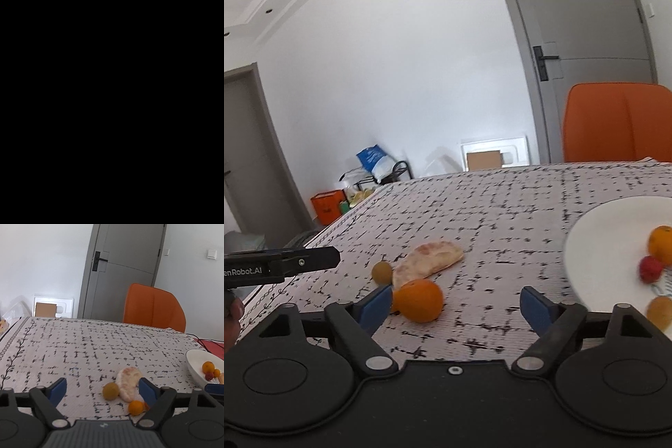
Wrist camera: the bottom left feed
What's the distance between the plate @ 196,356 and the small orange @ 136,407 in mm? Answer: 288
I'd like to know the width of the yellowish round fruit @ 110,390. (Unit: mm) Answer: 27
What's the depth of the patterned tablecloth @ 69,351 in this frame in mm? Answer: 324
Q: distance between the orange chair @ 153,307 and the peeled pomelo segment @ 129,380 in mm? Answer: 726
